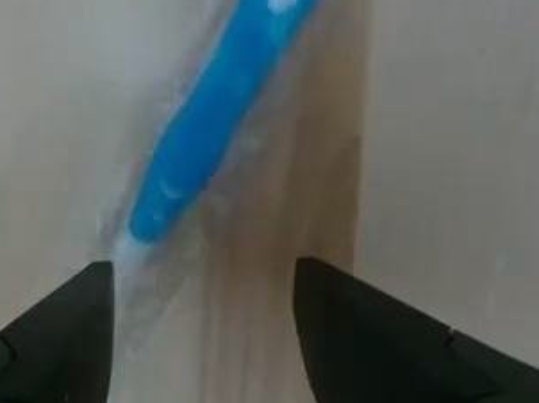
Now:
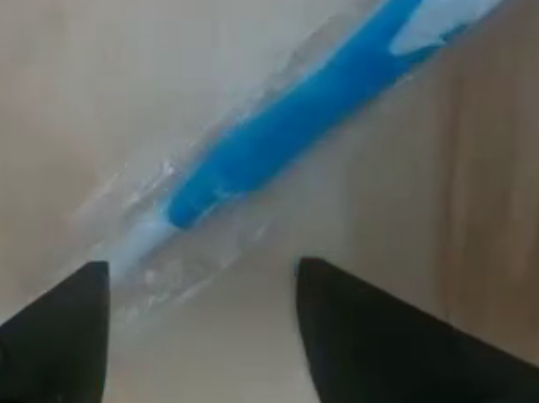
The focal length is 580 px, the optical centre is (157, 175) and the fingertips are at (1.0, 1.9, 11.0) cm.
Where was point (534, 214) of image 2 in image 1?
[292, 155]
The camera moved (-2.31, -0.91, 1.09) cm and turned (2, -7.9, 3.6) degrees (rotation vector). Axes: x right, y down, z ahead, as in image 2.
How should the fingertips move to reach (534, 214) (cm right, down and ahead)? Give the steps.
Same point in image 1: (292, 155)
Lens distortion: small
Without the rotation = (292, 155) rotated by (-2, 7.9, -3.6) degrees = (378, 163)
Shift in x = 378 - 534 = -156 px
Pixels from centre = 378 - 157 = 221 px
Depth = (focal length * move right - pixels from centre * move ahead) / shift = (580 * (-2.31) - 221 * 1.09) / (-156) = (-1339.8 - 240.89) / (-156) = -1580.69 / (-156) = 10.1 cm
Right of the camera = (x - centre x) * depth / focal length = (534 - 157) * 10.1 / 580 = 6.6 cm
Down from the camera = (y - centre y) * depth / focal length = (214 - 175) * 10.1 / 580 = 0.7 cm
From the fingertips = (right, down, depth) - fingertips = (6.6, 0.7, 10.1) - (1.0, 1.9, 11.0) = (5.6, -1.2, -0.9) cm
Between the fingers? no
